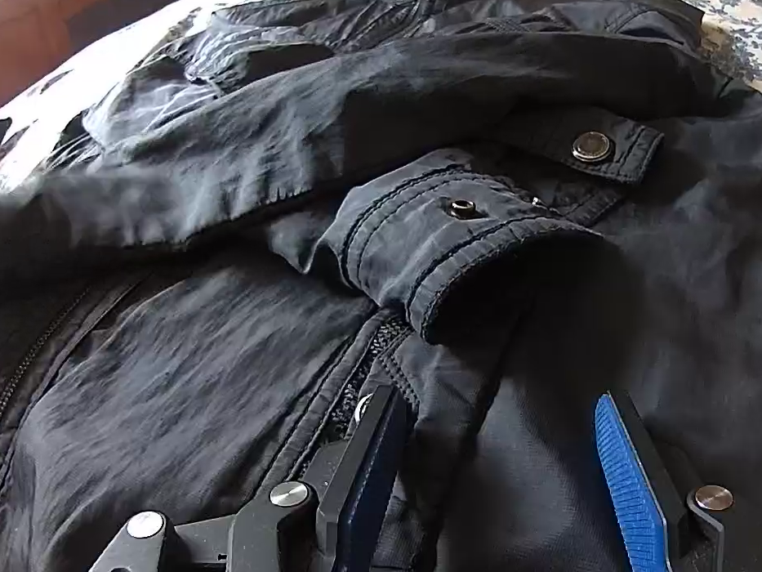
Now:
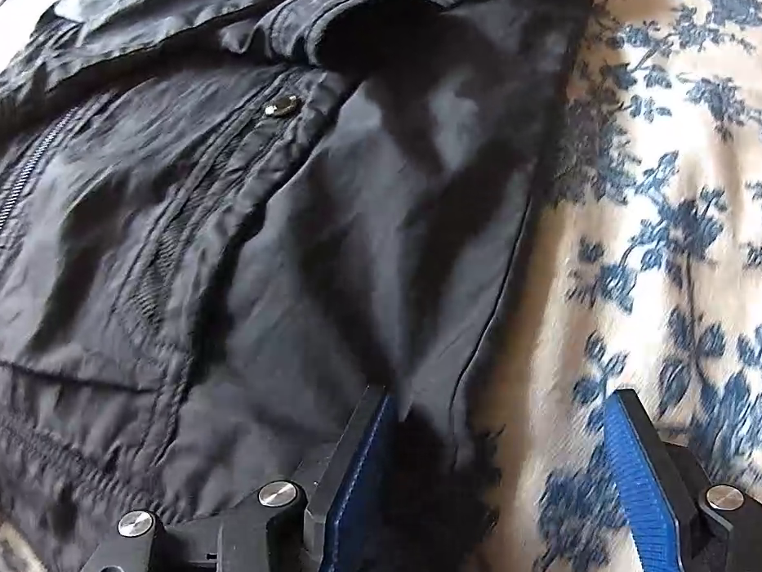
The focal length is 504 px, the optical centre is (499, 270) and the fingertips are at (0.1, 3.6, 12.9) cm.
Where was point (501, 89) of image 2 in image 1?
[721, 370]
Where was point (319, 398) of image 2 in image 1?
out of view
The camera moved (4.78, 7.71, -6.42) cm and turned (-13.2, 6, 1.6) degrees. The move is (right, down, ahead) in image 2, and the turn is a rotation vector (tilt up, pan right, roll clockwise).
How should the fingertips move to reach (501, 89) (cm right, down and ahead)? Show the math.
In image 1: (721, 370)
Lens distortion: too large to triangulate
Estimated depth ≈ 19.9 cm
Right of the camera ≈ 0.1 cm
Down from the camera ≈ -7.5 cm
Offset = (right, down, depth) - fingertips = (0.1, -7.5, 19.9) - (0.1, 3.6, 12.9) = (0.0, -11.1, 7.0) cm
Between the fingers? no
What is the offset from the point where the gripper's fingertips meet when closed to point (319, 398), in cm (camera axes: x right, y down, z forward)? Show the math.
In image 1: out of view, so can't triangulate
Estimated depth ≈ 12.3 cm
Right of the camera ≈ -4.7 cm
Down from the camera ≈ 3.3 cm
Offset = (right, down, depth) - fingertips = (-4.7, 3.3, 12.3) - (0.1, 3.6, 12.9) = (-4.8, -0.3, -0.6) cm
Between the fingers? maybe
